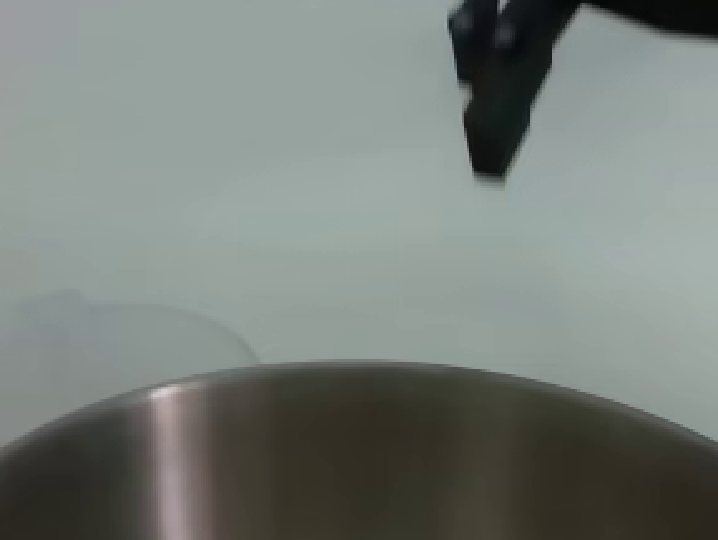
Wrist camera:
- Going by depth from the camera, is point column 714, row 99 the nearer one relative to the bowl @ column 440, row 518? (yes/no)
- No.
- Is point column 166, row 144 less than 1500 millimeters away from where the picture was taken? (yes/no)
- Yes.
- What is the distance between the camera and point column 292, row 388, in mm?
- 361 millimeters.
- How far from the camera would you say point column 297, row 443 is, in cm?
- 36 centimeters.
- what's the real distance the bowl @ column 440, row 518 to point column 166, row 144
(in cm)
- 31 centimeters.
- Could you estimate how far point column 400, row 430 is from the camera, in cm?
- 37 centimeters.
